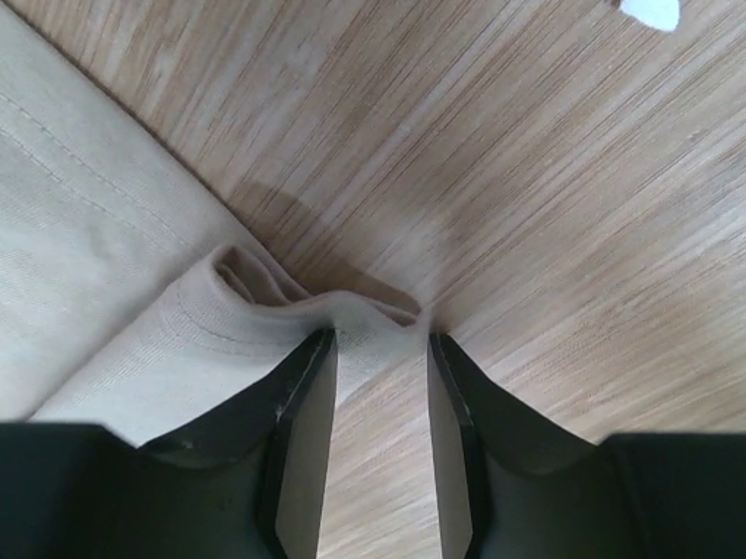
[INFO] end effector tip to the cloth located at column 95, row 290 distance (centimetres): 7.3
